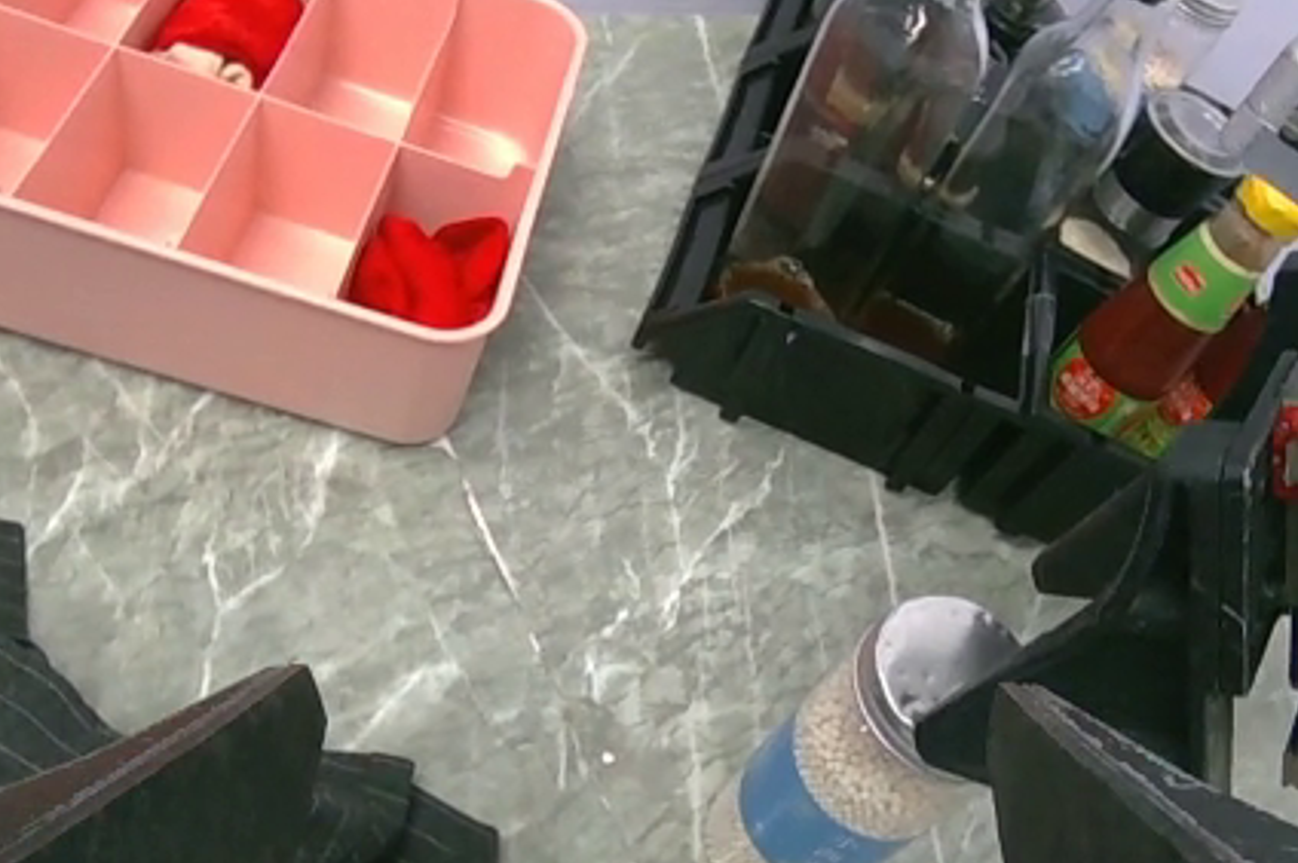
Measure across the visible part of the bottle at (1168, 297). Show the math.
Physical size ≈ 4.2 cm
Edge pixels: (1145, 270), (1207, 342)
Size in pixels = √((1207 − 1145)² + (342 − 270)²) = 95 px
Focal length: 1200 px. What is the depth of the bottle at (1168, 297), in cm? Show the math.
Distance from the camera = focal length × physical size / size in pixels = 1200 × 4.2 / 95 = 53.1 cm
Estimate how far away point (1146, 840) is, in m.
0.096
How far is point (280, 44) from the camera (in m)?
0.538
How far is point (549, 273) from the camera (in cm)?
59.7
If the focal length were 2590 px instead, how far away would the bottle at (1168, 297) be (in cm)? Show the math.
Distance from the camera = focal length × physical size / size in pixels = 2590 × 4.2 / 95 = 114.5 cm
